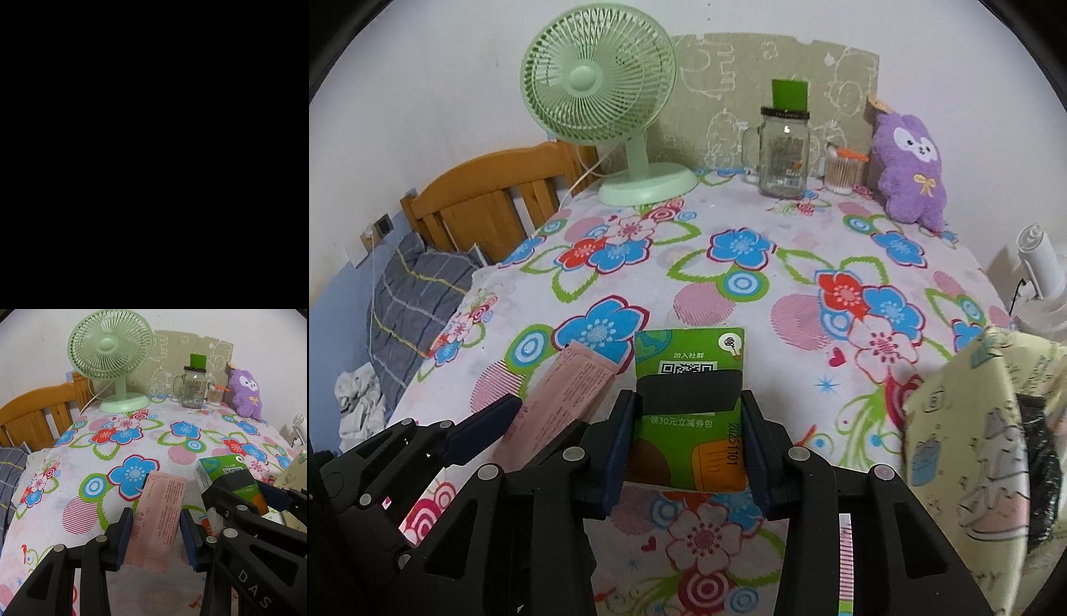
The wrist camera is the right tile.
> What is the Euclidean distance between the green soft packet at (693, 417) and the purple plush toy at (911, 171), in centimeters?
48 centimeters
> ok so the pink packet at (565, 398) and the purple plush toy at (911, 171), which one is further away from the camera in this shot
the purple plush toy
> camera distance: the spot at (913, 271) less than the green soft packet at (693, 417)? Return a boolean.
false
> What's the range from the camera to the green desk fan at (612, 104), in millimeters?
272 millimeters
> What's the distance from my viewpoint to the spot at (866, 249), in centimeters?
29 centimeters
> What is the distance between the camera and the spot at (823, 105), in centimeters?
37 centimeters
